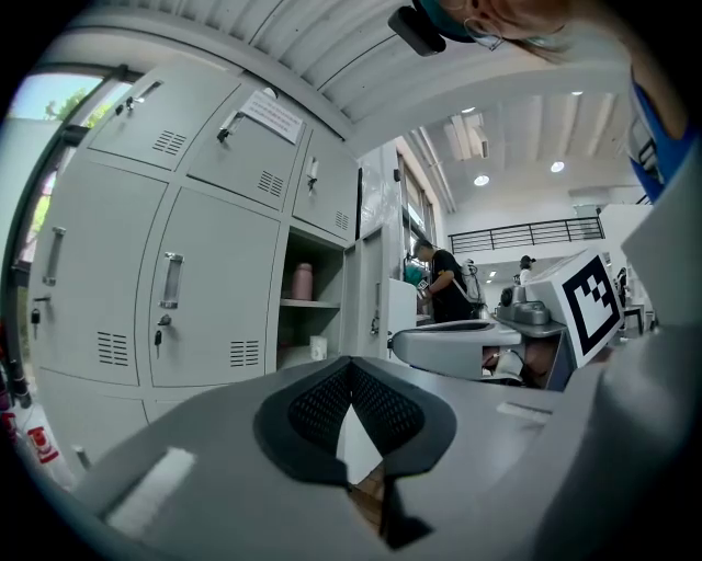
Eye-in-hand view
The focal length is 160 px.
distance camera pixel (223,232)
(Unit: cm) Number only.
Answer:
31.5
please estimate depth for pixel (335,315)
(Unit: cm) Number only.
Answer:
67.1
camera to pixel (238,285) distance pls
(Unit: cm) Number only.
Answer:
33.9
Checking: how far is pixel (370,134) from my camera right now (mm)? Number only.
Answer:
1293
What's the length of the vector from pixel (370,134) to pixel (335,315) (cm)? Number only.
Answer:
168.6
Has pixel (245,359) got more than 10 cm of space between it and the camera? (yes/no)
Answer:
Yes
